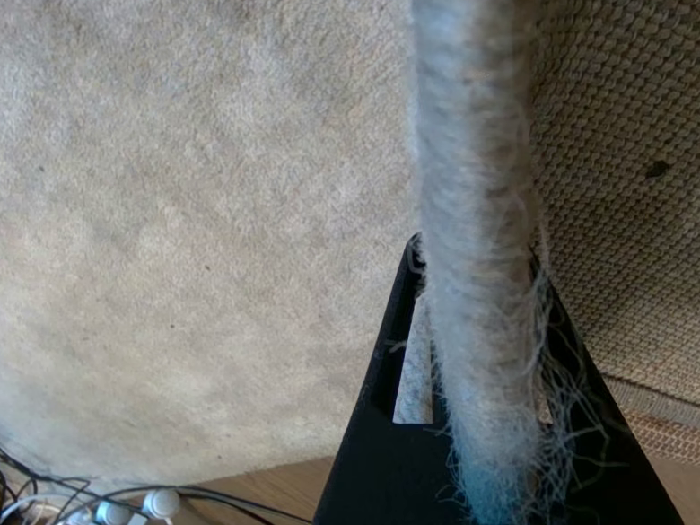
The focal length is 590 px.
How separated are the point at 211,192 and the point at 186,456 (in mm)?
486

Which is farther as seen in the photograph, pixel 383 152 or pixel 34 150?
pixel 34 150

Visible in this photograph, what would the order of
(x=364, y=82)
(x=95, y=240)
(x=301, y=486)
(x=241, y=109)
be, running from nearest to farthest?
(x=364, y=82)
(x=241, y=109)
(x=95, y=240)
(x=301, y=486)

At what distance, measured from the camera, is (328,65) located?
28.3cm

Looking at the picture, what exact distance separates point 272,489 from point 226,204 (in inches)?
19.33

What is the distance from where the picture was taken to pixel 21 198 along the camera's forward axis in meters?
0.48

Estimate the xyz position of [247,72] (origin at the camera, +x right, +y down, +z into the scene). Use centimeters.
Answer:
(-5.1, -9.6, 30.5)

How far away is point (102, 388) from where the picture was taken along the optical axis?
700 mm

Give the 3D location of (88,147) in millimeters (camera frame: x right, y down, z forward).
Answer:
(-168, -74, 400)

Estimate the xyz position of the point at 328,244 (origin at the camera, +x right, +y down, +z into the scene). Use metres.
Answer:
(-0.012, -0.011, 0.374)

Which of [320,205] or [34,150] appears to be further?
[34,150]

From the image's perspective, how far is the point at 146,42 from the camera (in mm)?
318

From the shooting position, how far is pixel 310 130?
0.32 meters

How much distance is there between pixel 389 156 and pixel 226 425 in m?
0.44

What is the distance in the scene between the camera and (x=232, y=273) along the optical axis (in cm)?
43.8

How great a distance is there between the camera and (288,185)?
0.35m

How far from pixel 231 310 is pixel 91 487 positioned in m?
0.74

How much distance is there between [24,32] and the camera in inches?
13.72

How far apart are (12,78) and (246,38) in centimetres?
17.9

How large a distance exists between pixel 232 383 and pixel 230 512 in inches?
15.92

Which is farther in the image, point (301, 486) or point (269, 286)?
point (301, 486)

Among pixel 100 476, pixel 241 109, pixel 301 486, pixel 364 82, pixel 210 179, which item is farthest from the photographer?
pixel 100 476

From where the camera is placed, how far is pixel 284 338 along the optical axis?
0.48 meters
